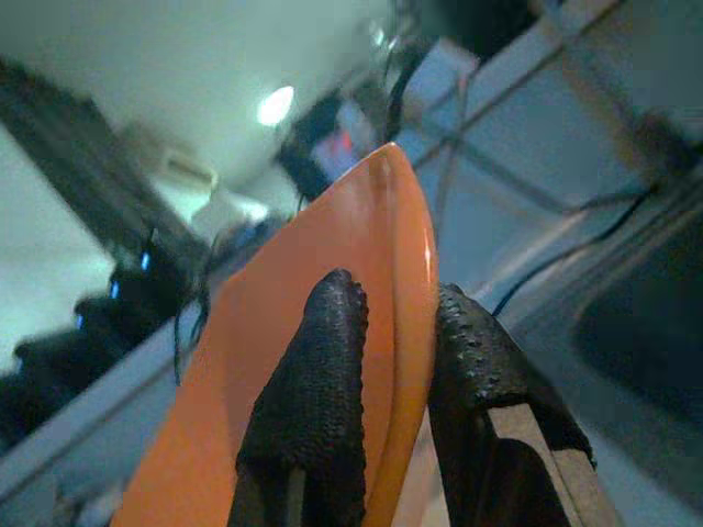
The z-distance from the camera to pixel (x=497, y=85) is 49.8cm.
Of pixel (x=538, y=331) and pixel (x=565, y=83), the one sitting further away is pixel (x=565, y=83).
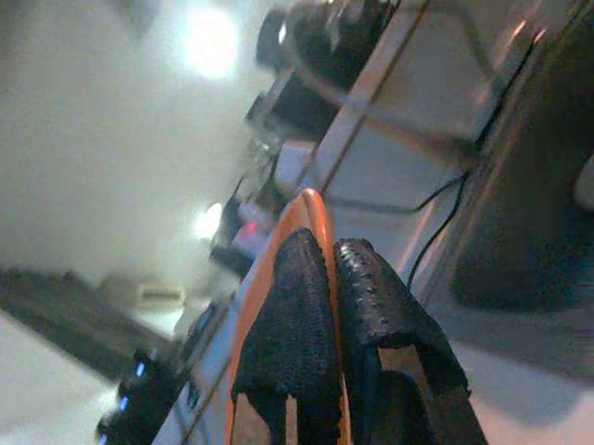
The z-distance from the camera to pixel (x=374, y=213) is 60.8cm.
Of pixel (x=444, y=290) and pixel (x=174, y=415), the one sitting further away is pixel (x=174, y=415).
